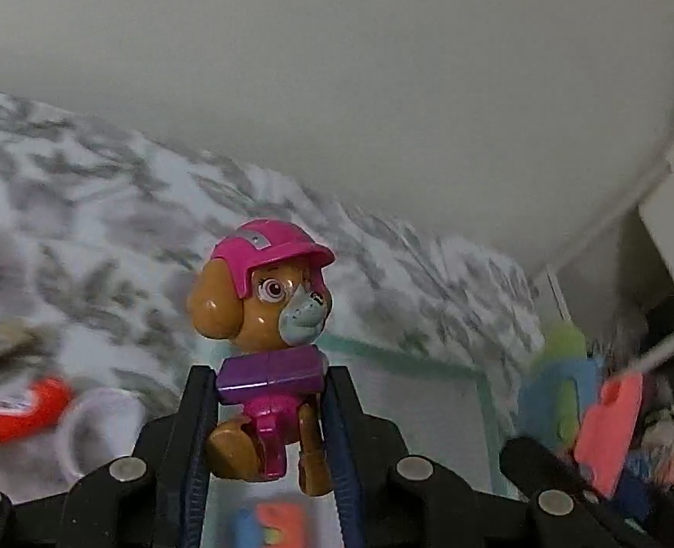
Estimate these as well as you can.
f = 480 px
**Next: the pup toy at pixel x=267, y=339 or the spot at pixel x=429, y=69, which is closer to the camera?**
The pup toy at pixel x=267, y=339

**Give me the depth of the spot at pixel x=167, y=526.**
0.07 metres

**Compared to the spot at pixel x=256, y=169, how much farther from the lens is the spot at pixel x=529, y=334?**
0.09 metres

**distance from the pup toy at pixel x=267, y=339 to the spot at pixel x=529, y=334?**
0.47 metres

